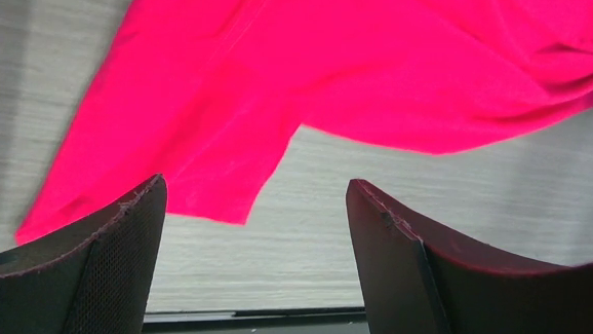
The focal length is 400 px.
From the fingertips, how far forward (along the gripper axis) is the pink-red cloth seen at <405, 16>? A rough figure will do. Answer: About 7 in
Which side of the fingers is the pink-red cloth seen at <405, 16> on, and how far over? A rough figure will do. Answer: Right by 4 in
